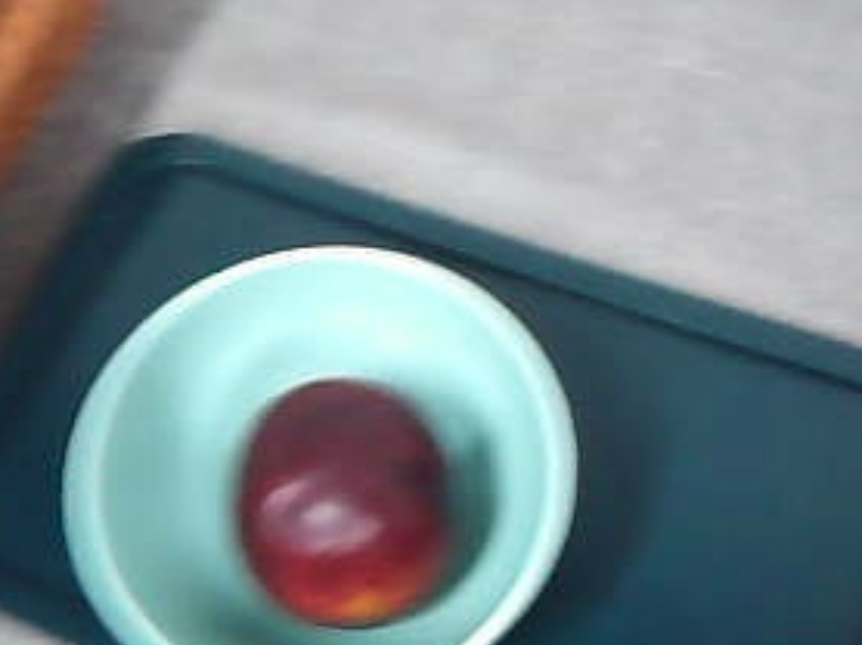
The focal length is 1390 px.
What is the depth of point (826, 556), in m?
0.363
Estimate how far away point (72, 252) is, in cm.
43.5
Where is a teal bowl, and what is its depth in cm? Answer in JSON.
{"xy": [175, 407], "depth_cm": 37.3}
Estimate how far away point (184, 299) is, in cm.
36.2
